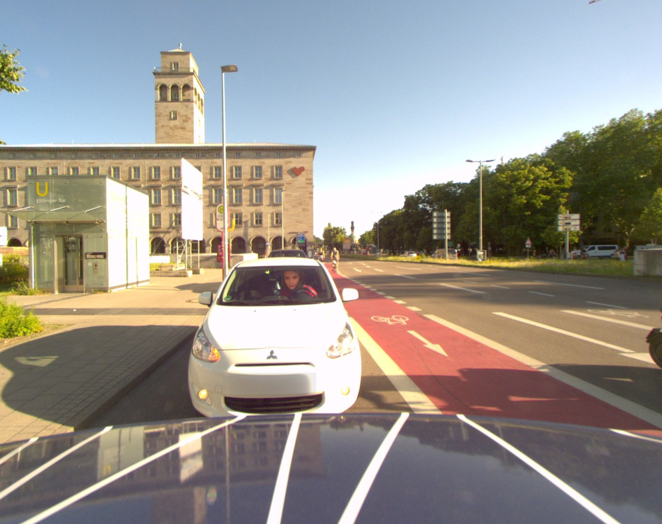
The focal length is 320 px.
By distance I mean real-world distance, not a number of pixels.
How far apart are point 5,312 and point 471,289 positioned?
13698 millimetres

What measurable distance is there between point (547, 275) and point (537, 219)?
191 feet

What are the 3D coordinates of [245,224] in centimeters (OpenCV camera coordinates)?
(-1540, -670, 5443)

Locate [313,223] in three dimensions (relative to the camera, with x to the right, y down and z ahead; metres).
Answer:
(-3.44, -6.82, 55.91)

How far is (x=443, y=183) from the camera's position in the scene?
250ft

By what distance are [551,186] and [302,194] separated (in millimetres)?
40884

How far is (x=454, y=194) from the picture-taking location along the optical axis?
76329 millimetres

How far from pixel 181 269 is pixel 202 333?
61.3ft

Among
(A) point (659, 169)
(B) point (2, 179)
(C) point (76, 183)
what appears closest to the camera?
(C) point (76, 183)

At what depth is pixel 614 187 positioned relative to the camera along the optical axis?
56613 millimetres

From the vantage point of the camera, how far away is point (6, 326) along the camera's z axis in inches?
205

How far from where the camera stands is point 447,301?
10.1 metres

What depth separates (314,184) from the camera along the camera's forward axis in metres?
55.7

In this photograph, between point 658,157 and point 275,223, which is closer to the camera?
point 275,223

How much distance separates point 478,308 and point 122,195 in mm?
12913

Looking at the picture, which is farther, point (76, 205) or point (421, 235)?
point (421, 235)

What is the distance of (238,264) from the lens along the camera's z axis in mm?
27321

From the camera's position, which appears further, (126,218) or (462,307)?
(126,218)

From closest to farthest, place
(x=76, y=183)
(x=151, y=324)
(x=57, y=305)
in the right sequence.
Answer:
(x=151, y=324)
(x=57, y=305)
(x=76, y=183)

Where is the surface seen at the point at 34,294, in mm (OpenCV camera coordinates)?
(-10473, 1147, 10085)

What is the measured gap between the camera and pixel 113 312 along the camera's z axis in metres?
7.91

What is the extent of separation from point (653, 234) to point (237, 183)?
51.3 metres

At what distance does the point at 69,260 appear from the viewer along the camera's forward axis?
1114cm
